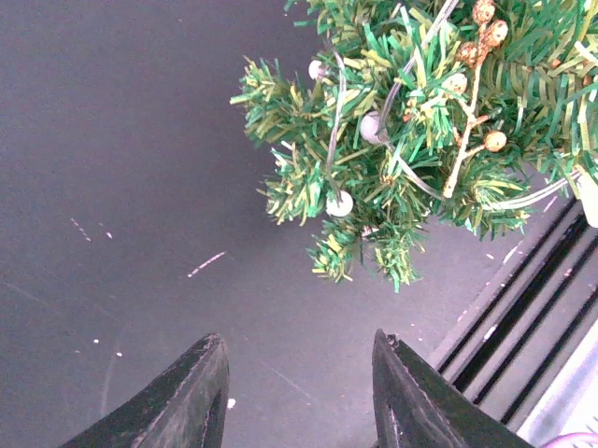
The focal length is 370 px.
Turn this photo 90° to the right: does the branches at pixel (411, 140) end up above or below the rail at pixel (533, 309)? above
Ignoring the half of the frame that the rail at pixel (533, 309) is in, which half remains to look at, left or right? left
